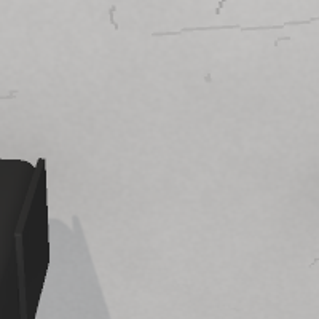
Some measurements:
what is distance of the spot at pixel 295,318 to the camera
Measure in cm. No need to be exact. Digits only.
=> 12
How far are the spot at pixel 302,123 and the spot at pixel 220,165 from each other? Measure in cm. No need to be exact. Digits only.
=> 1
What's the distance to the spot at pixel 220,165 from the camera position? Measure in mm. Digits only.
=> 108
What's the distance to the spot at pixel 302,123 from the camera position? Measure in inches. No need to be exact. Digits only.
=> 4
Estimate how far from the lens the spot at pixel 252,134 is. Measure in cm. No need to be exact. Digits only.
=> 11
